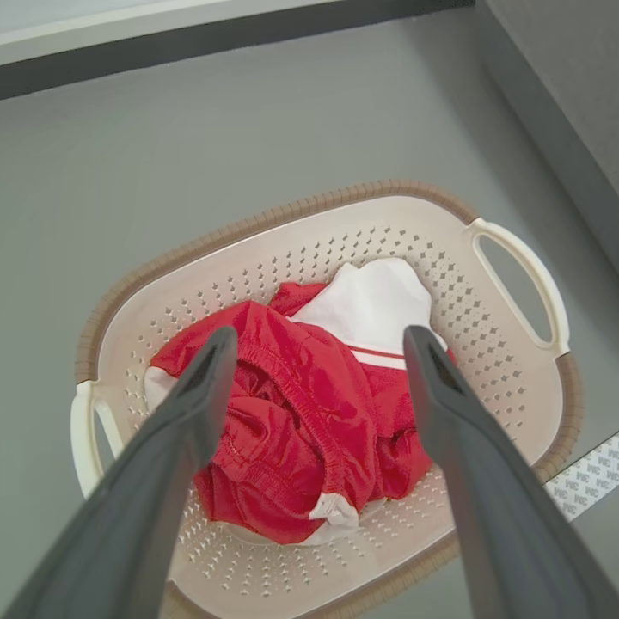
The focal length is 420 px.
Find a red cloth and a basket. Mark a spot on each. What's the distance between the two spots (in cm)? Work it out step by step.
Red cloth: at (320, 432), depth: about 30.8 cm
Basket: at (240, 577), depth: about 28.0 cm
Difference in the image plane: about 10.8 cm
Depth difference = 30.8 - 28.0 = 2.8 cm
Straight-line distance = sqrt(difference in the image plane^2 + depth difference^2) = sqrt(10.8^2 + 2.8^2) = 11.2 cm
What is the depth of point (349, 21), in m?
0.558
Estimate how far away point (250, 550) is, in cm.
31.3
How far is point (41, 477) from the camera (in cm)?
35.3
